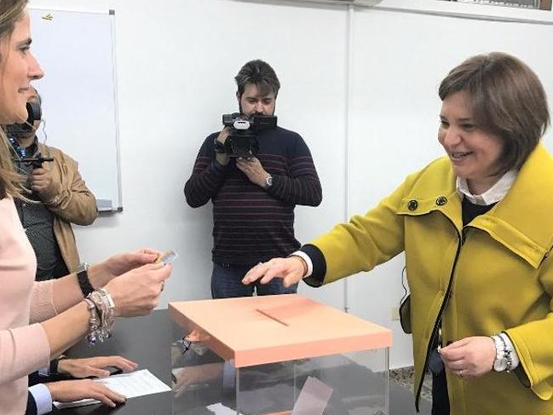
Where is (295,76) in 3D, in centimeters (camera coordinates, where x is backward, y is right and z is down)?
(-333, 10, -72)

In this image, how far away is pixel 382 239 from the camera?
1.50 meters

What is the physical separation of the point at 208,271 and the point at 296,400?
91.2 inches

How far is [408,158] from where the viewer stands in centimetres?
369

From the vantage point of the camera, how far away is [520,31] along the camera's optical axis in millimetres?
3842

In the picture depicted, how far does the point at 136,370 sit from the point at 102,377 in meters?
0.09

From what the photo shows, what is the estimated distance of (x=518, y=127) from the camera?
122 cm

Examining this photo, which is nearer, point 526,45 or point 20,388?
point 20,388

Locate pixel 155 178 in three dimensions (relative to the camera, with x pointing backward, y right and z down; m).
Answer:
(-3.13, -0.62, -0.15)

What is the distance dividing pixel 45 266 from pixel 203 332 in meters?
1.68

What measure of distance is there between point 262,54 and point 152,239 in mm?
1128

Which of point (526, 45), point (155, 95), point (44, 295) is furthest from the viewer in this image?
point (526, 45)

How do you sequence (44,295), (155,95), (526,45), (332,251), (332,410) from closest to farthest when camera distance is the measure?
(332,410), (44,295), (332,251), (155,95), (526,45)

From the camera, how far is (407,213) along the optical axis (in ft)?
4.62

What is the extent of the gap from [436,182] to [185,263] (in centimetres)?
203

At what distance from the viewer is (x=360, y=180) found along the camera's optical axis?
3576 mm

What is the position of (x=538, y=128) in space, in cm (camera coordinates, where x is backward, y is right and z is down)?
(-125, 55, -17)

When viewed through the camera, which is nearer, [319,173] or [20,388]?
[20,388]

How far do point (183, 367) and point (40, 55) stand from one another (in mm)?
2157

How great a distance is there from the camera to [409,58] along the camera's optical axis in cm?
358

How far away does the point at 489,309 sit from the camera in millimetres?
1234

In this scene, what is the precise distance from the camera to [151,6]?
3028mm

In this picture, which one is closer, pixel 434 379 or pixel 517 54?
pixel 434 379
